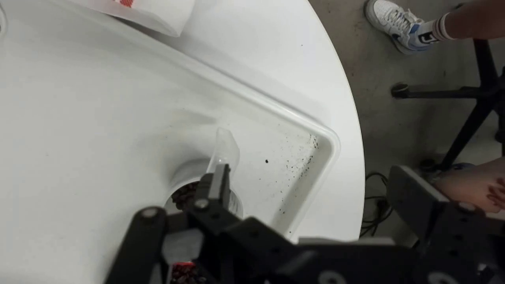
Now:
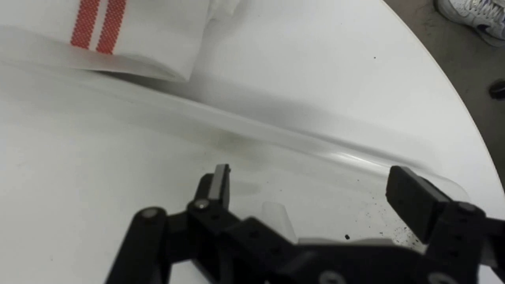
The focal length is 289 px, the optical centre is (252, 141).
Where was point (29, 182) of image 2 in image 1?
[37, 91]
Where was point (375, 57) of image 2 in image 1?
[301, 45]
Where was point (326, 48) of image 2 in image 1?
[272, 32]
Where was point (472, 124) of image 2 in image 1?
[352, 99]
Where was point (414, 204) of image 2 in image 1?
on the gripper
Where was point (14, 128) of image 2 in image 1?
[28, 46]
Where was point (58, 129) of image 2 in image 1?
[67, 53]
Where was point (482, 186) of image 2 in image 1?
[352, 139]
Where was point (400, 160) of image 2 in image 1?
[307, 114]
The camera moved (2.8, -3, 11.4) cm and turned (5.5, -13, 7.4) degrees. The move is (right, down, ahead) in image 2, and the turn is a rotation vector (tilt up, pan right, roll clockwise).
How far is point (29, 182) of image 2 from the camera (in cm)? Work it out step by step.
Same point in image 1: (37, 91)
Lens distortion: small
Corrected for the turn = (37, 91) rotated by (-5.5, 13, -7.4) degrees = (124, 144)
Disparity in x = 124 - 29 = 95 px
Pixels from centre = 124 - 252 = -128 px
Depth = (focal length * move right - pixels from centre * move ahead) / disparity = (289 * 2.8 - (-128) * 11.4) / 95 = (809.2 - (-1459.2)) / 95 = 2268.4 / 95 = 23.9 cm
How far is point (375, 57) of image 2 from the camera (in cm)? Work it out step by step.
Same point in image 1: (301, 45)
Lens distortion: small
Corrected for the turn = (301, 45) rotated by (-5.5, 13, -7.4) degrees = (358, 60)
Disparity in x = 358 - 375 = -17 px
Pixels from centre = 358 - 252 = 106 px
Depth = (focal length * move right - pixels from centre * move ahead) / disparity = (289 * 2.8 - 106 * 11.4) / (-17) = (809.2 - 1208.4) / (-17) = -399.2 / (-17) = 23.5 cm
